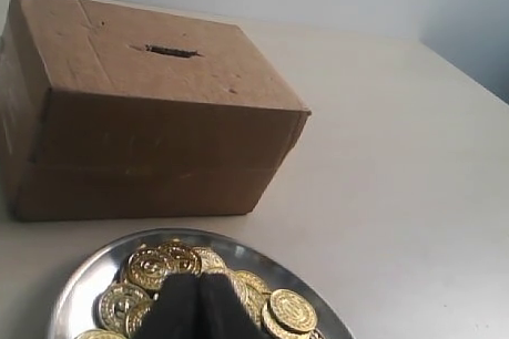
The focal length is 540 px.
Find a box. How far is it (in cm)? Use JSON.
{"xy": [144, 130], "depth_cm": 34.5}
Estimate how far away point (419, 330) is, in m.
0.418
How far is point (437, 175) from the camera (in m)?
0.643
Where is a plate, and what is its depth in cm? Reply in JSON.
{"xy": [71, 297], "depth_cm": 31.2}
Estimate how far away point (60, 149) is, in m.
0.328
